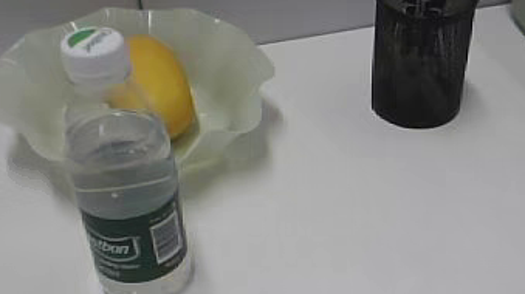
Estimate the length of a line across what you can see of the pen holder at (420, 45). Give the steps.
True size: about 7.4 cm
Opposite edges: (373, 48), (466, 53)
Size in pixels = sqrt((466 - 373)^2 + (53 - 48)^2) = 93 px
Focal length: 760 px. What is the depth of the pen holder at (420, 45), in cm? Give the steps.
Distance from the camera = focal length * true size / size in pixels = 760 * 7.4 / 93 = 60.5 cm
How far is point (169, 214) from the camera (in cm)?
44.5
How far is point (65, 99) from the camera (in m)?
0.612
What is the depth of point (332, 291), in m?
0.499
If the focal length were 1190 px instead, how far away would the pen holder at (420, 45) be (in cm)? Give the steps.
Distance from the camera = focal length * true size / size in pixels = 1190 * 7.4 / 93 = 94.7 cm
